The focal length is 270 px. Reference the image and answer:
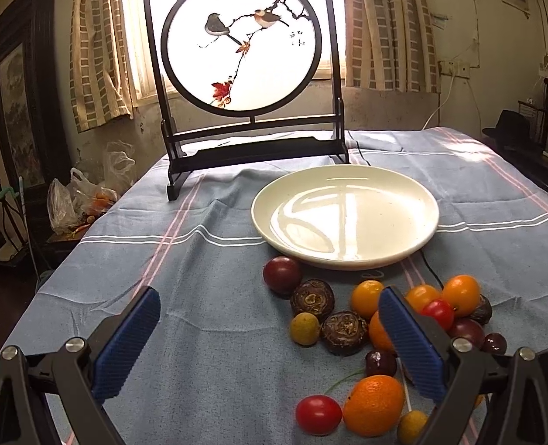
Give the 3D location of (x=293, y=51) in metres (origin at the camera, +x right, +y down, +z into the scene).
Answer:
(0.038, -0.319, 0.426)

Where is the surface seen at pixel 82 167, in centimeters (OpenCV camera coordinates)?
(-111.4, -31.2, 124.6)

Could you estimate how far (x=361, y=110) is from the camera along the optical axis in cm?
111.3

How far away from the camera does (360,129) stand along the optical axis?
1160mm

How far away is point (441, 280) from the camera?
0.812ft

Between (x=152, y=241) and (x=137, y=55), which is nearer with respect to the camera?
(x=152, y=241)

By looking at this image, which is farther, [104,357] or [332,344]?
[332,344]

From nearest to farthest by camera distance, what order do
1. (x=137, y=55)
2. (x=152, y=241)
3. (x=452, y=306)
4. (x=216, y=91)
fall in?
(x=452, y=306) → (x=152, y=241) → (x=216, y=91) → (x=137, y=55)

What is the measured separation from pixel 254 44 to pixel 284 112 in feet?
2.47

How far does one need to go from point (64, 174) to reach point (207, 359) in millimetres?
1469

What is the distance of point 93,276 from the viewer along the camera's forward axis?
0.30 metres

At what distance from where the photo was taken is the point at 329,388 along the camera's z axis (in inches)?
6.94

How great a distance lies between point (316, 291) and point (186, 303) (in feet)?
0.42

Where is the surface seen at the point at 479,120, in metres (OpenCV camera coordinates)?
(1.077, -0.518, 1.021)

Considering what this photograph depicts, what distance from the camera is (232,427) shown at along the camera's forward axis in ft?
0.50

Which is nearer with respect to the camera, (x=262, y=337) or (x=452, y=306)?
(x=452, y=306)

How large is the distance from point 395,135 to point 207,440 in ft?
2.53

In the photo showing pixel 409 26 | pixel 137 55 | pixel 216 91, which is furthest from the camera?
pixel 137 55

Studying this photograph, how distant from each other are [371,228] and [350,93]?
3.174 ft

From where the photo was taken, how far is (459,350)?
2.43 inches

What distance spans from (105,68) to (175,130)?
795 millimetres

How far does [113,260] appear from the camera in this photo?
328mm

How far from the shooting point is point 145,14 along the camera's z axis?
0.35m
